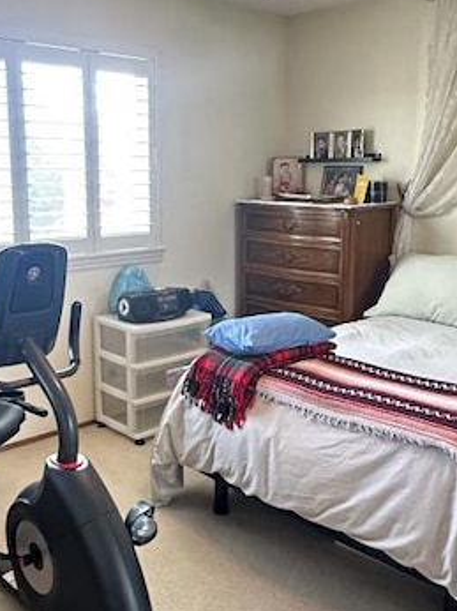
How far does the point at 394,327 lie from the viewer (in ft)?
11.7

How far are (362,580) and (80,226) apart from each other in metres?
2.33

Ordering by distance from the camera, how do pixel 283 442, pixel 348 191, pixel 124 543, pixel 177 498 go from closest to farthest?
pixel 124 543
pixel 283 442
pixel 177 498
pixel 348 191

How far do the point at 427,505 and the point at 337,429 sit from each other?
0.38 metres

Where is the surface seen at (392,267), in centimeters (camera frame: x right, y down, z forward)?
(103, -25, 433)

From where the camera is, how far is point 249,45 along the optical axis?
4.54 m

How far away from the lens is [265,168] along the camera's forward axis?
15.7 ft

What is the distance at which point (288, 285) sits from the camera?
440 cm

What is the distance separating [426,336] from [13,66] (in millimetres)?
2494

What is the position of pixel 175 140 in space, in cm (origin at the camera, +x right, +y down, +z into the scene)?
(-35, -105, 418)

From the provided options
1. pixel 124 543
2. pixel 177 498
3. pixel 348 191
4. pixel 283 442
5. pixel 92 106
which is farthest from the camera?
pixel 348 191

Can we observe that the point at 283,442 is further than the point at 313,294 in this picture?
No

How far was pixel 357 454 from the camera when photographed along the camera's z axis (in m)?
2.25

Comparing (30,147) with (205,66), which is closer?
(30,147)

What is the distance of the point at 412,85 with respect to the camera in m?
4.18

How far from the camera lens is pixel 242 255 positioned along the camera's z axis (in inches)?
183

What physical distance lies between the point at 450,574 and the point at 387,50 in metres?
3.30

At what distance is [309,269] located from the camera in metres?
4.26

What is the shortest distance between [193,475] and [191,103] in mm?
2331

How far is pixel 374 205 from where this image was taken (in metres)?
4.15

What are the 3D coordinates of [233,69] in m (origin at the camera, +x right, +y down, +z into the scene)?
(0.02, -1.58, 4.45)

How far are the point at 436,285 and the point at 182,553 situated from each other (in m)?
2.07

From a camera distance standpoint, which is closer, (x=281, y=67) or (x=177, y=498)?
(x=177, y=498)
